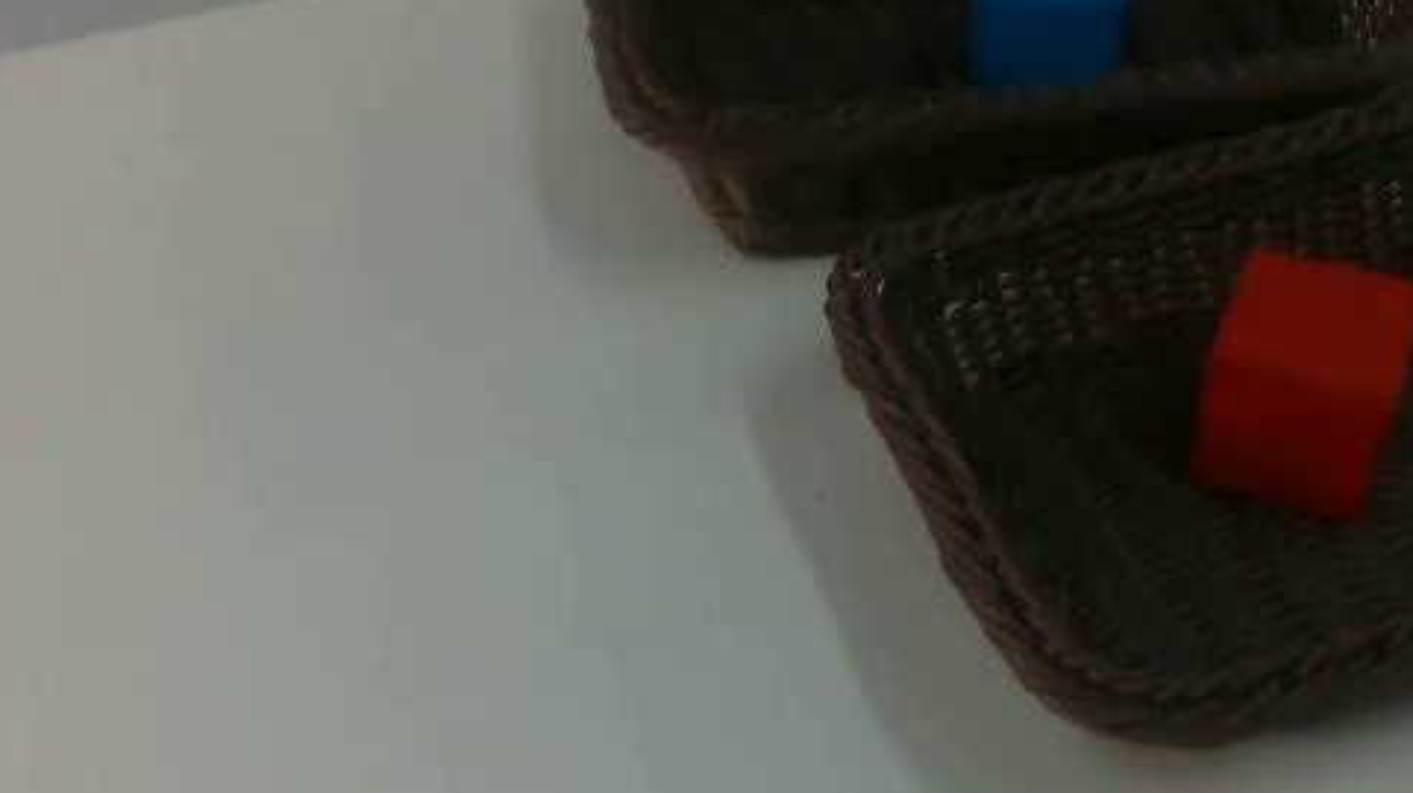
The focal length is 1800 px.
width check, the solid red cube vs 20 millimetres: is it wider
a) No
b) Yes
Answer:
b
